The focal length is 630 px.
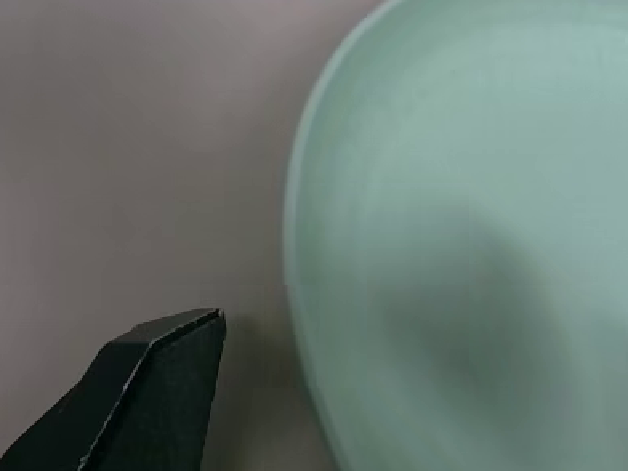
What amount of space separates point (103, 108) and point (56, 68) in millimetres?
13

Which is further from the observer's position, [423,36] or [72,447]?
[423,36]

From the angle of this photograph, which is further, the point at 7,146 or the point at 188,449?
the point at 7,146

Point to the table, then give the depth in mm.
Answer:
[80,133], 130 mm

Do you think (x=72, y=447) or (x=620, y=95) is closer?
(x=72, y=447)

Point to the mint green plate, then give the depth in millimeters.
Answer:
[574,245], 135 millimeters

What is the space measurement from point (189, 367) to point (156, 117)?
67 mm

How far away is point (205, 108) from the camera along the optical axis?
14.2cm

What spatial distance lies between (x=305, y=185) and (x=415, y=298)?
29 mm

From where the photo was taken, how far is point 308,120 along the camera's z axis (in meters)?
0.11

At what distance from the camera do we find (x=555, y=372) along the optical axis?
0.12m

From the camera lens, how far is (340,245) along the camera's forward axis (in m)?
0.12

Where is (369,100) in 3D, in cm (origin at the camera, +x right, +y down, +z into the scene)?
(1.2, -2.8, 13.3)

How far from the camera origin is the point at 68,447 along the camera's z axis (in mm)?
64

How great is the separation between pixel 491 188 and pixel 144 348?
0.282 feet

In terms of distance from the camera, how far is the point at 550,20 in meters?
0.16

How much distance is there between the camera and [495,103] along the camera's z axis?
150 mm

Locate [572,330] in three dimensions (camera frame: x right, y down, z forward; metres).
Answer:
(0.052, 0.019, 0.124)

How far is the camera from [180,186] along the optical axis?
129 mm
